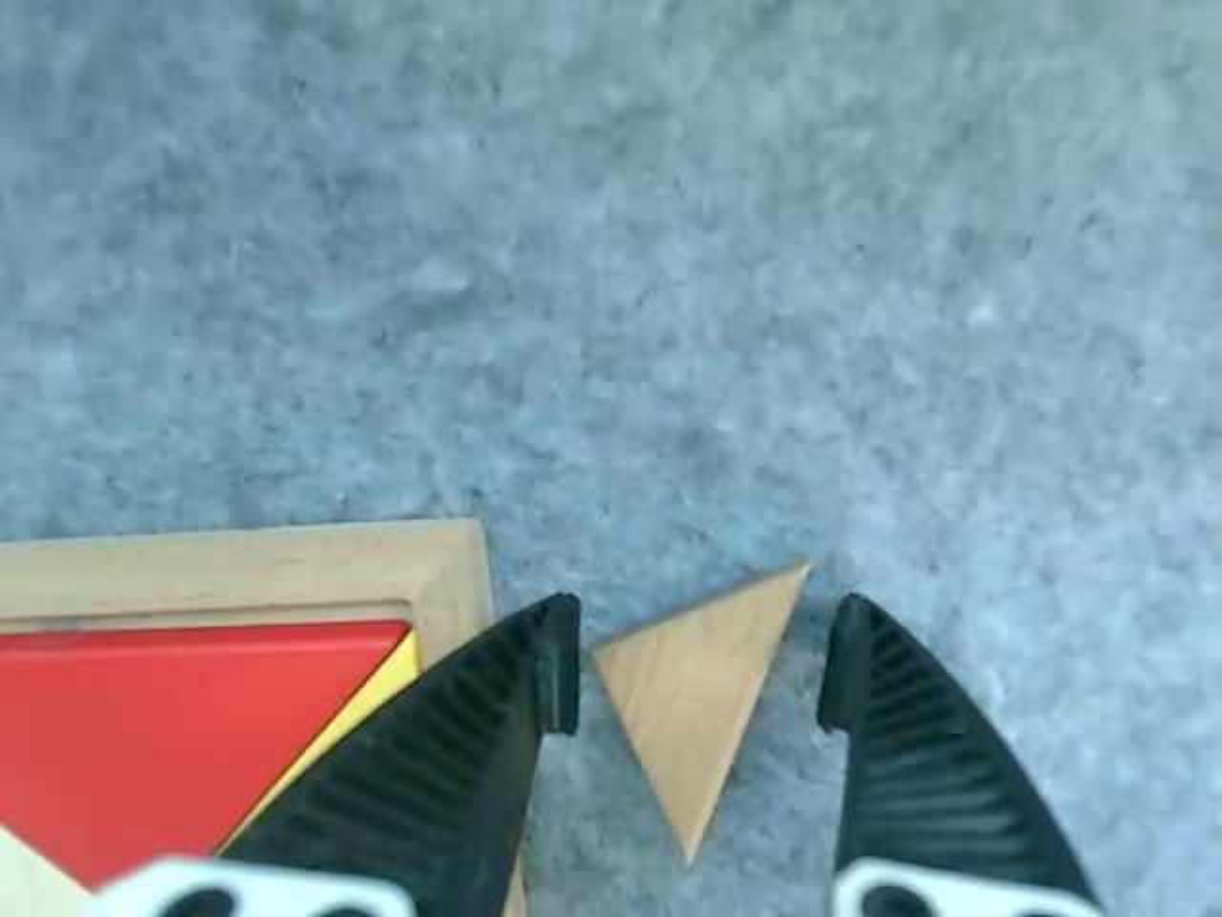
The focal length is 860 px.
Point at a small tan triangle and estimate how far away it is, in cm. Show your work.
Location: (684, 677)
Endpoints: (594, 651), (752, 714)
Apparent size = √((752 - 594)² + (714 - 651)²) = 170 px
True size ≈ 2.4 cm
Distance from the camera = focal length × true size / apparent size = 860 × 2.4 / 170 = 12.1 cm
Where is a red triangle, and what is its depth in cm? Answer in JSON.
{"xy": [146, 736], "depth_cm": 12.9}
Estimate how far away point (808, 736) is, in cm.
12.9
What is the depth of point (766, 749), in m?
0.130
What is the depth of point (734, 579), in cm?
12.6
